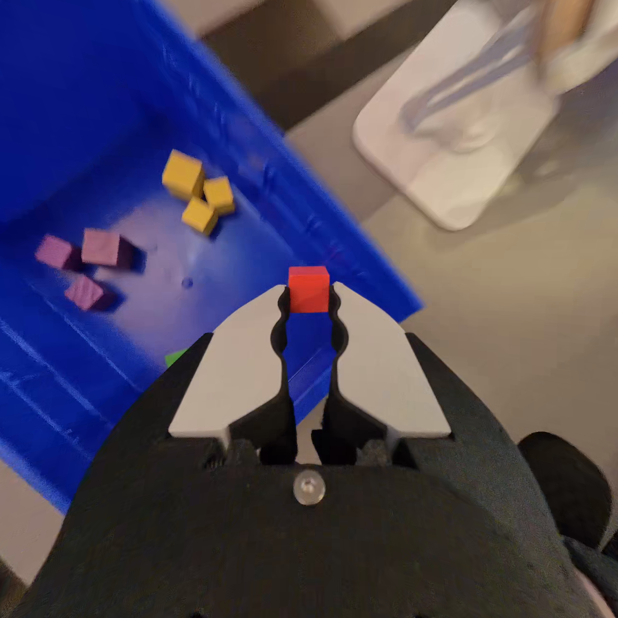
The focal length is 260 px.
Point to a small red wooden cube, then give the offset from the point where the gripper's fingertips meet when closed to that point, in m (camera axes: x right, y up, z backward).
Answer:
(308,289), offset (-0.001, -0.001, 0.013)

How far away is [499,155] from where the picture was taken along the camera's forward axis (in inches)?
11.58

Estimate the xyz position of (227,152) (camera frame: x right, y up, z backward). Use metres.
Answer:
(-0.064, 0.122, -0.202)

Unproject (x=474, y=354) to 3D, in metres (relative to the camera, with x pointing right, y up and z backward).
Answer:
(0.180, -0.050, -0.282)

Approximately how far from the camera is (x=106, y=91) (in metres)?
0.192

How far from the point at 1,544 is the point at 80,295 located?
20.6 cm

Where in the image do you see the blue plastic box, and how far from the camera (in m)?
(100, 110), 0.200 m

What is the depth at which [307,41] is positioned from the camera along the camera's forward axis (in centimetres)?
26.5

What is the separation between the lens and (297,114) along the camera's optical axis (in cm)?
26.1

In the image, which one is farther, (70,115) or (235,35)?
(235,35)

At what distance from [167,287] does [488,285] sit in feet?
1.090

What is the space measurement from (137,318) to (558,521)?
18.32 inches

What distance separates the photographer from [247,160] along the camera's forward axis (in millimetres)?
189

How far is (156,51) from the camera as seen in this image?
173mm

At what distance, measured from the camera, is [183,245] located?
0.776ft

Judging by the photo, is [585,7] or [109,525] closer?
[109,525]

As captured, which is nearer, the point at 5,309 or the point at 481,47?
the point at 5,309

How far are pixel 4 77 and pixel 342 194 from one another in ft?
0.797

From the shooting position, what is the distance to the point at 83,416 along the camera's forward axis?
0.548 feet
